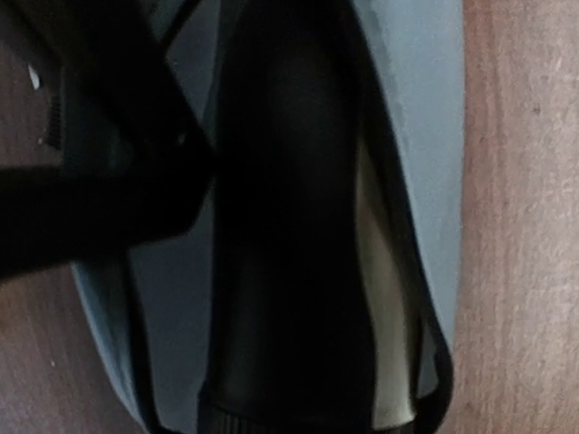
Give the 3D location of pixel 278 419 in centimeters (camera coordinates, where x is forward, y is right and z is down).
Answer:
(5.9, -0.2, 2.8)

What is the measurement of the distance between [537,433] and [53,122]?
0.282m

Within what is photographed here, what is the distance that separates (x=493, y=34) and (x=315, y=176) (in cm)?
11.8

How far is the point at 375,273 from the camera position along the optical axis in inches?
2.51

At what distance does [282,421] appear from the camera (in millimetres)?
59

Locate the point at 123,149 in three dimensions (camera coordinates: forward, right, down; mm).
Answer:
(65, -25, -10)

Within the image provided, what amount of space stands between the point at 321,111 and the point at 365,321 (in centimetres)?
3.1

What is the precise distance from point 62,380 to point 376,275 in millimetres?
285

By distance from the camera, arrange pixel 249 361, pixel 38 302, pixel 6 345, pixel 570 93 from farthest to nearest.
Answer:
pixel 6 345
pixel 38 302
pixel 570 93
pixel 249 361

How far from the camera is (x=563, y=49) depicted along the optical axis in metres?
0.134

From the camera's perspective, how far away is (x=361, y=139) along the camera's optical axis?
6.6 cm

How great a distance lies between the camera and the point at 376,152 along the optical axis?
0.217 ft

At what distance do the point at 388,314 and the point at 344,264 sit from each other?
10mm

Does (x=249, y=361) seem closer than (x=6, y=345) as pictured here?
Yes

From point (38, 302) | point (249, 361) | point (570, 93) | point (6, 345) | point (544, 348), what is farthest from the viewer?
point (6, 345)

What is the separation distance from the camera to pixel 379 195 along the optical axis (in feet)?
0.213

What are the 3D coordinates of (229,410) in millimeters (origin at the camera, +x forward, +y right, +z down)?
(61, -9, 28)

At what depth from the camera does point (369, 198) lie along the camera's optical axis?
64mm

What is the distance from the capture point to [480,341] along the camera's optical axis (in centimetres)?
17.0

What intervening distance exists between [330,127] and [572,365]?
0.539 ft

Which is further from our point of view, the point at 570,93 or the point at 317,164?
the point at 570,93

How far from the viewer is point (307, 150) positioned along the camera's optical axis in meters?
0.065
